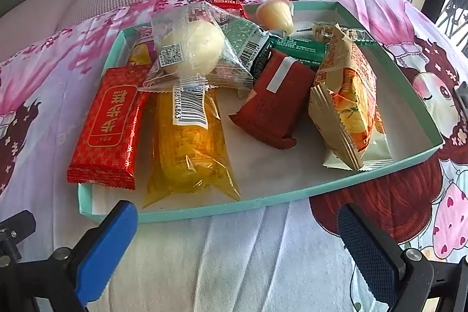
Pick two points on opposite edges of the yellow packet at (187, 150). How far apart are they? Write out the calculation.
Real size ~ 7.3 cm
Edge pixels: (183, 91), (191, 193)
Size in pixels = sqrt((191 - 183)**2 + (193 - 91)**2) = 102 px
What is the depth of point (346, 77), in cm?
14.0
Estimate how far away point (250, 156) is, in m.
0.189
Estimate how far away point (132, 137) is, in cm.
16.1
